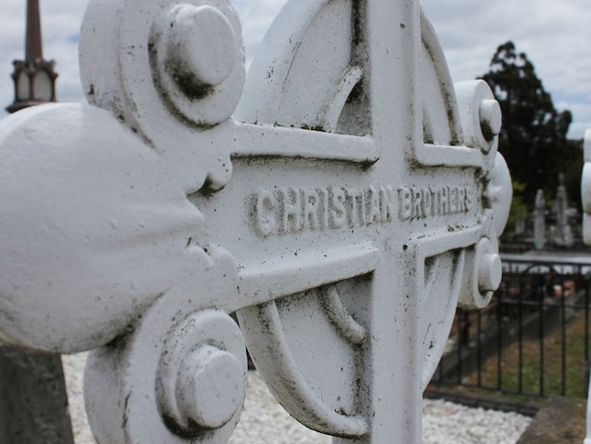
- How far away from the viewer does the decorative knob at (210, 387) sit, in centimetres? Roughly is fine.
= 59
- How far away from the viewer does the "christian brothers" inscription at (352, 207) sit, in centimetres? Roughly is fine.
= 66
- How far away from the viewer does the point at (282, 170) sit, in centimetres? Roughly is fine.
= 63
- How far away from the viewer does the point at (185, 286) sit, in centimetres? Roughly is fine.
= 59
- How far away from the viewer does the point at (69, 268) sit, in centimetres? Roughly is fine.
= 56
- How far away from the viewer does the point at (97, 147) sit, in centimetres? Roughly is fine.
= 57
